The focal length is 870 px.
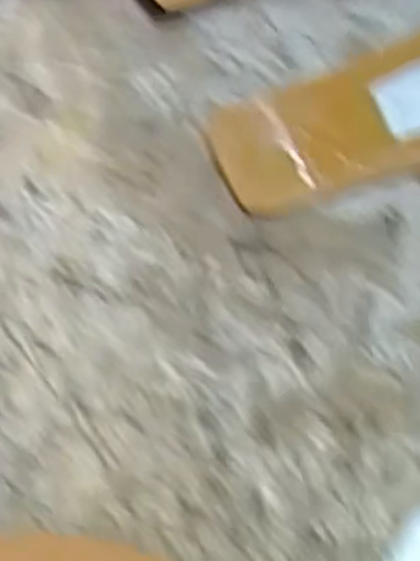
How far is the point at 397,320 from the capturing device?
304mm

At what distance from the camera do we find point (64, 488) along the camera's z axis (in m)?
0.261

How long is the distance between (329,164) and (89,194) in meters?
0.087

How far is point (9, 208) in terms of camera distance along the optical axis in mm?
297

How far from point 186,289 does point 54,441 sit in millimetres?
68

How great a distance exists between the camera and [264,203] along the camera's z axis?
0.311 m

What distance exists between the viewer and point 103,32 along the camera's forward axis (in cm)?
33.2

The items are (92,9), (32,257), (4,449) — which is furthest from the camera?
(92,9)

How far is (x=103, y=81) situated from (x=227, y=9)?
5.9 cm

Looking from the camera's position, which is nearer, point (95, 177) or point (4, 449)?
point (4, 449)

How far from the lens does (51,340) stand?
0.280 metres

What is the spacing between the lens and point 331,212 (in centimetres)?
31.5

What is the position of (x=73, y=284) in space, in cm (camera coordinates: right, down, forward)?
(-4.6, 0.1, 28.9)

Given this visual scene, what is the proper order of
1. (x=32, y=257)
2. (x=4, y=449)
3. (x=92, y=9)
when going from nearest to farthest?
(x=4, y=449) → (x=32, y=257) → (x=92, y=9)

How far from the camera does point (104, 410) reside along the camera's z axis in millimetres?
274

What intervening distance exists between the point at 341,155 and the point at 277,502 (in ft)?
0.413

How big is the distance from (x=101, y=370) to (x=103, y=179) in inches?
2.83

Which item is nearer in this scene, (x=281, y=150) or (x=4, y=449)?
(x=4, y=449)

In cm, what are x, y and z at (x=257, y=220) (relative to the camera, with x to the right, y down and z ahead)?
(1.6, -2.1, 30.9)

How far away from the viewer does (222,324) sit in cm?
29.3

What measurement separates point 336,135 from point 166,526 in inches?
5.95

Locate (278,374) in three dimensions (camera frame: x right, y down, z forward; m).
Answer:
(0.022, 0.030, 0.290)

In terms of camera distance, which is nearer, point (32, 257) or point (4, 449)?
point (4, 449)
